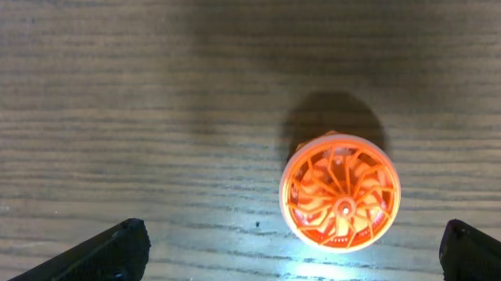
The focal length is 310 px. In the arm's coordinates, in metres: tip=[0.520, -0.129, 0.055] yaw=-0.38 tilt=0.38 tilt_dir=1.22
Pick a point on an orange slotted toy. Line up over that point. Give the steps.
Orange slotted toy: pixel (340, 189)
Spot straight below the gripper: (288, 200)
Error right in the image ≈ 0.022 m
Error up in the image ≈ 0.008 m
Image right, in the arm's axes = (cos(yaw), sin(yaw)) = (cos(-0.38), sin(-0.38)) = (0.929, -0.371)
Image up, in the arm's axes = (-sin(yaw), cos(yaw)) = (0.371, 0.929)
Move = error right × image right + error up × image up = 0.022 × (0.929, -0.371) + 0.008 × (0.371, 0.929) = (0.023, -0.001) m
Goal = tip + move = (0.520, -0.129) + (0.023, -0.001) = (0.543, -0.130) m
Length of the move = √(0.023² + (-0.001)²) = 0.023 m
Lined up before moving (within 0.02 m)? 0.023 ≥ 0.02, so no
